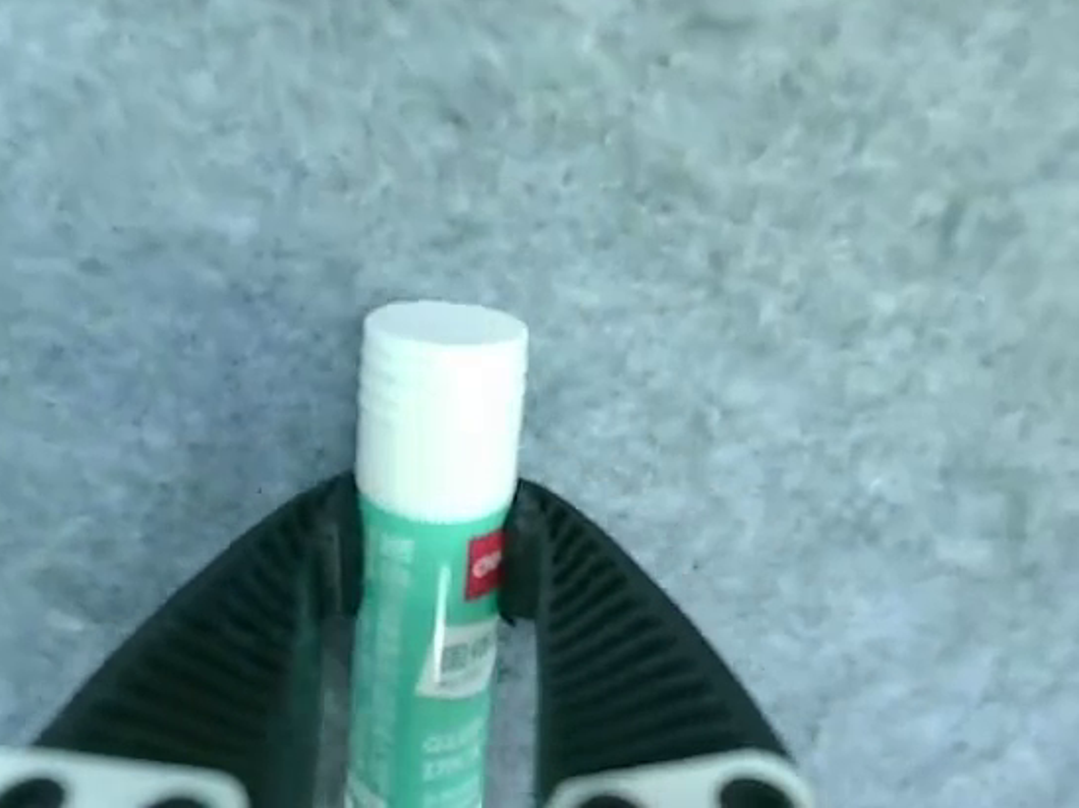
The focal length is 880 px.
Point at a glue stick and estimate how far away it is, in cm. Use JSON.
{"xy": [441, 457], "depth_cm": 10.4}
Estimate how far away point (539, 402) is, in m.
0.118
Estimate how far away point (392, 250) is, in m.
0.112
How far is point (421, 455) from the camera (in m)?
0.104
